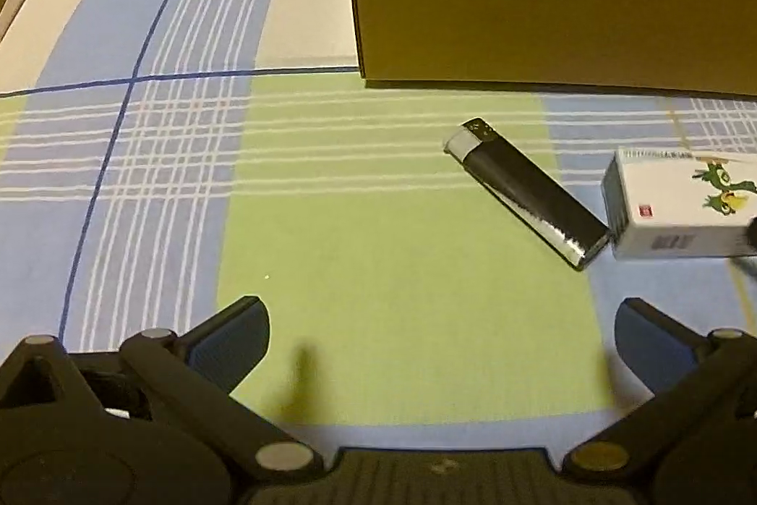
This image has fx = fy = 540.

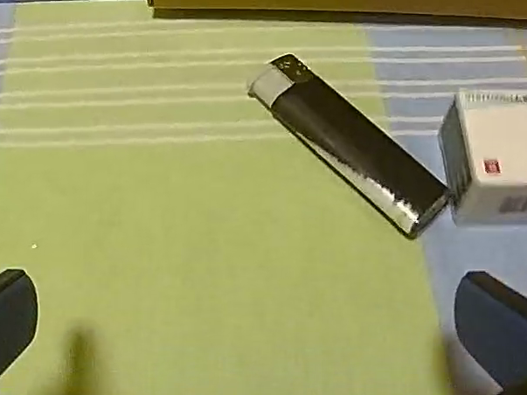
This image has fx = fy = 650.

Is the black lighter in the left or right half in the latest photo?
right
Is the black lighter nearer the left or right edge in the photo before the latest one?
right
